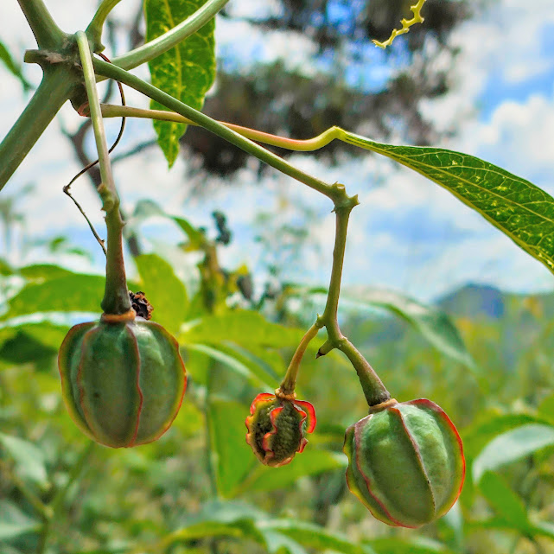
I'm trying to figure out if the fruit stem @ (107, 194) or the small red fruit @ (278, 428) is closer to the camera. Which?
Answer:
the fruit stem
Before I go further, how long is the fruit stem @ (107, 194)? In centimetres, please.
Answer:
about 3.3 centimetres
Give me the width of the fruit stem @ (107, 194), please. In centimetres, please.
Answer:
about 0.2 centimetres
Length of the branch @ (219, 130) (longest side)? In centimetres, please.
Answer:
about 3.4 centimetres
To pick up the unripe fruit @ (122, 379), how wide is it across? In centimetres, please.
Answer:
about 1.5 centimetres
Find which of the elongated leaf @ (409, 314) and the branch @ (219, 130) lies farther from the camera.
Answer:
the elongated leaf
